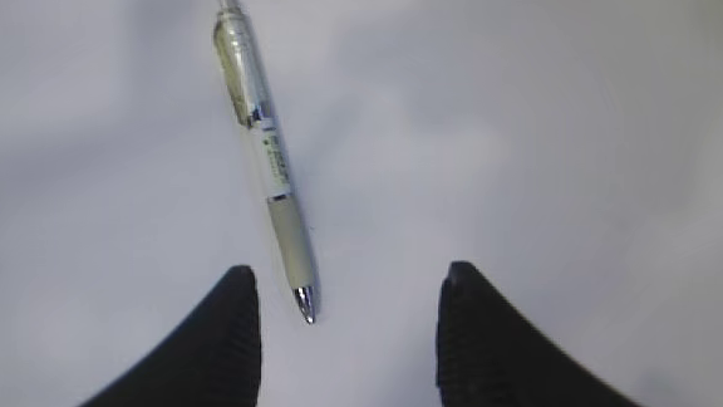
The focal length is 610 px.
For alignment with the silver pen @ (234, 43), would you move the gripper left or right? left
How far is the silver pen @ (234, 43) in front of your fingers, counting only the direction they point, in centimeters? 16.5 centimeters
